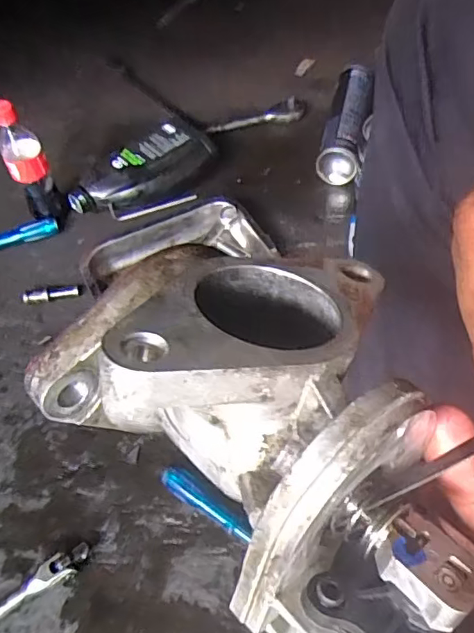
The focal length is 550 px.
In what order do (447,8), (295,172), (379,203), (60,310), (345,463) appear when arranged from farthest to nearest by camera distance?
(295,172) → (60,310) → (379,203) → (447,8) → (345,463)

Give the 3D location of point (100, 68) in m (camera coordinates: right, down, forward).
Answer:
(-0.260, -0.474, 1.088)

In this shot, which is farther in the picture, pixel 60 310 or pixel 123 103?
pixel 123 103

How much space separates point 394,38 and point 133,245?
21.12 inches

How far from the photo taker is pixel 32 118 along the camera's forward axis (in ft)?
3.62

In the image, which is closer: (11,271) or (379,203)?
(379,203)

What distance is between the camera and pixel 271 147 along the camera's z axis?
951mm

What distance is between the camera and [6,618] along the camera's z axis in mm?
554

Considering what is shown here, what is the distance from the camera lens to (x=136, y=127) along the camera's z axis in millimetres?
1041

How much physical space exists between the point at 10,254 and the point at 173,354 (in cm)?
81.6

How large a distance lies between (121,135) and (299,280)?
96.3cm

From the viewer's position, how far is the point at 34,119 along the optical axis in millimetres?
1096

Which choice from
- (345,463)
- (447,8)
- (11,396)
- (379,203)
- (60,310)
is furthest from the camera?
(60,310)

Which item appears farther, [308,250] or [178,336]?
[308,250]

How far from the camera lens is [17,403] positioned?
2.309 ft

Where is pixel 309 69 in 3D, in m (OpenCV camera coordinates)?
(0.138, -0.469, 1.066)

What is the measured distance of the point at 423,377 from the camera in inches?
15.75

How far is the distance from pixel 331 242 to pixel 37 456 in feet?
1.67

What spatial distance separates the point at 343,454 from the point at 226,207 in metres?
0.73

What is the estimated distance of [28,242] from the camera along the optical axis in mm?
864

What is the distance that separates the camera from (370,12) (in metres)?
1.28

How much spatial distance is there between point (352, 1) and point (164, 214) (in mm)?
747

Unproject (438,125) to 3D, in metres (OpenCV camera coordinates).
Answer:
(0.114, -0.108, 0.313)
